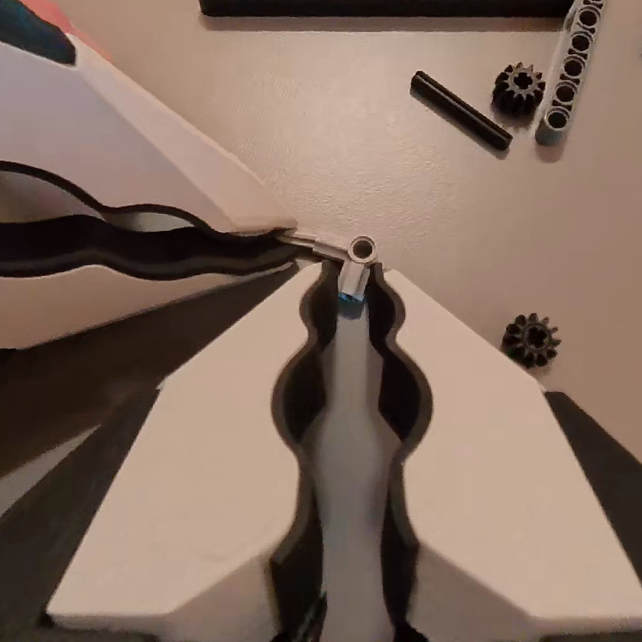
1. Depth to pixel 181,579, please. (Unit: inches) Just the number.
3
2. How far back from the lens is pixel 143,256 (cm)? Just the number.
13
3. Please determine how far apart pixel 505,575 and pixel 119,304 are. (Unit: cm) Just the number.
9
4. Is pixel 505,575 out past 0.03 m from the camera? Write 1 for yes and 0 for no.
1
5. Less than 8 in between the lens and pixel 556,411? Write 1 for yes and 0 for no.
1
